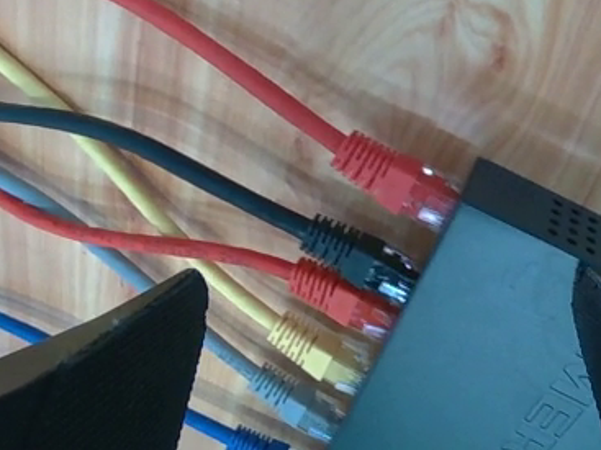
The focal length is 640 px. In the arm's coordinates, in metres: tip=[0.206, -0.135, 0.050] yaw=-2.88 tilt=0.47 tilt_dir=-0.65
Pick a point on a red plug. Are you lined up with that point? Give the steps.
Red plug: pixel (405, 185)
Spot straight below the gripper: (432, 208)
Error right in the picture ≈ -0.003 m
Error up in the picture ≈ 0.015 m
Picture right, in the arm's axes = (cos(yaw), sin(yaw)) = (cos(-2.88), sin(-2.88)) = (-0.966, -0.259)
Picture up, in the arm's axes = (-sin(yaw), cos(yaw)) = (0.259, -0.966)
Move = error right × picture right + error up × picture up = -0.003 × (-0.966, -0.259) + 0.015 × (0.259, -0.966) = (0.007, -0.014) m
Goal = tip + move = (0.206, -0.135) + (0.007, -0.014) = (0.213, -0.149) m
Distance to move = √(0.007² + (-0.014)²) = 0.016 m
Lined up (within 0.02 m)? 0.016 < 0.02, so yes
